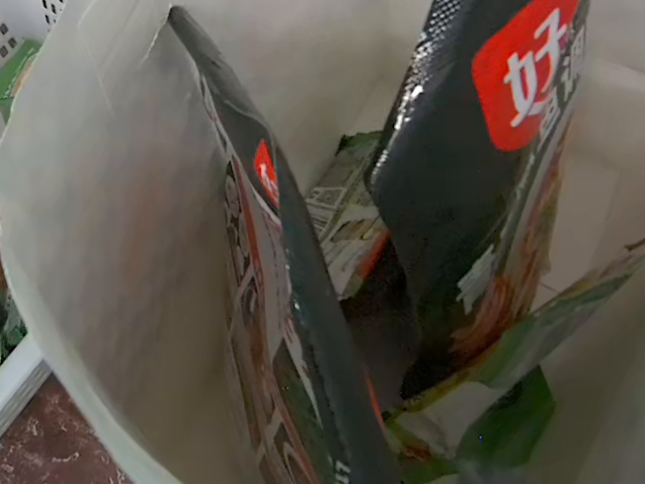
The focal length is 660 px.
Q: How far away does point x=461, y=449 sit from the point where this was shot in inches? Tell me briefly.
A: Maybe 15 in.
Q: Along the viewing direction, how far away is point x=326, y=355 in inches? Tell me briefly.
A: Roughly 6 in from the viewpoint.
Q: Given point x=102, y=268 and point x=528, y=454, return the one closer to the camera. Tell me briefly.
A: The nearer one is point x=102, y=268.
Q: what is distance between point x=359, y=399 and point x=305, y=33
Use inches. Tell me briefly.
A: The distance is about 9 in.
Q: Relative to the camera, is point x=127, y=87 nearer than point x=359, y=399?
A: No.
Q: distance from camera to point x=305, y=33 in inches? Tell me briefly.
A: Maybe 13 in.
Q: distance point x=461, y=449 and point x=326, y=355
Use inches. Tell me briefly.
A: approx 9 in
